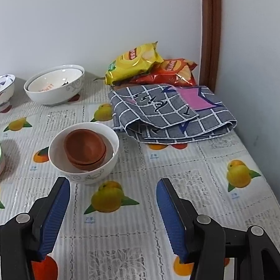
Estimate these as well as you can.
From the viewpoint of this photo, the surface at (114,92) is 45.8cm away.
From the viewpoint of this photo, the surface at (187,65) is 50.6cm away.
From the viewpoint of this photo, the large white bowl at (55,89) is 44.7cm away.
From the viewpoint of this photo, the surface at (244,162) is 34.5cm away.
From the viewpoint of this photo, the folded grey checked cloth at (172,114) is 42.1cm away.
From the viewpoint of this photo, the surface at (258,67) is 42.1cm away.
